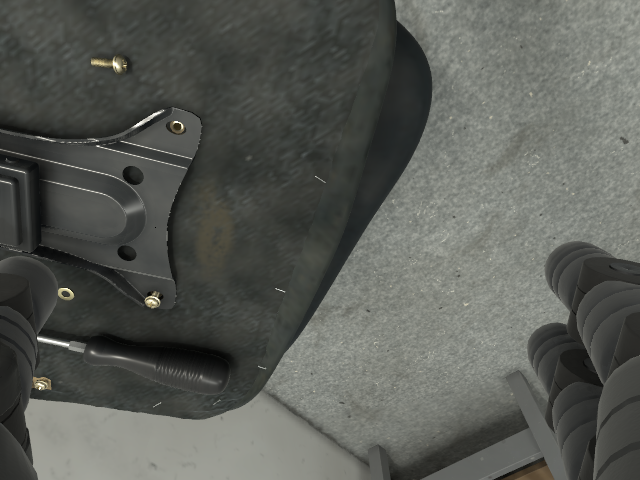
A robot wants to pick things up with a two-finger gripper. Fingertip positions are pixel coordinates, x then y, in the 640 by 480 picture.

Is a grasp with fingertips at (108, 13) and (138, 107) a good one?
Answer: Yes

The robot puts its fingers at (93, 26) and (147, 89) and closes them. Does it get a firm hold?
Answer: Yes

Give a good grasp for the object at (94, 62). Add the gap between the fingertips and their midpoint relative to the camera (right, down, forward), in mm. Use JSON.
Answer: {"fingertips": [[101, 35], [133, 85]], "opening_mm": 33, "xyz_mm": [-131, -116, 295]}

